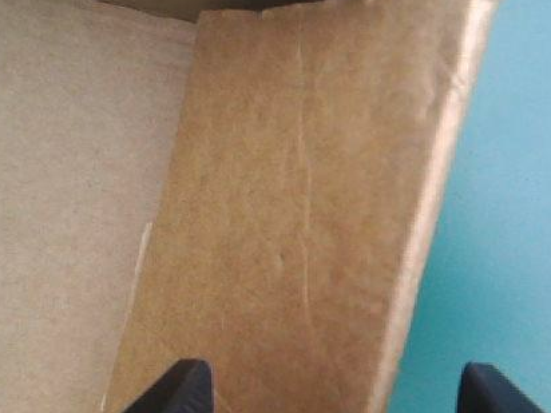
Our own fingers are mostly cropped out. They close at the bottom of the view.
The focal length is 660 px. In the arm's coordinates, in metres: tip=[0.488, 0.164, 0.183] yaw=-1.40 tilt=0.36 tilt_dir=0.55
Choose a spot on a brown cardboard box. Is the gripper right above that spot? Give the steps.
Brown cardboard box: pixel (52, 209)
Going straight down, the gripper lands at: (368, 328)
Error right in the image ≈ -0.103 m
Error up in the image ≈ 0.036 m
Image right, in the arm's axes = (cos(yaw), sin(yaw)) = (cos(-1.40), sin(-1.40)) = (0.170, -0.985)
Image up, in the arm's axes = (-sin(yaw), cos(yaw)) = (0.985, 0.170)
Move = error right × image right + error up × image up = -0.103 × (0.170, -0.985) + 0.036 × (0.985, 0.170) = (0.018, 0.108) m
Goal = tip + move = (0.488, 0.164) + (0.018, 0.108) = (0.506, 0.272) m
Distance to move = √(0.018² + 0.108²) = 0.109 m
Lined up (within 0.02 m)? 0.109 ≥ 0.02, so no
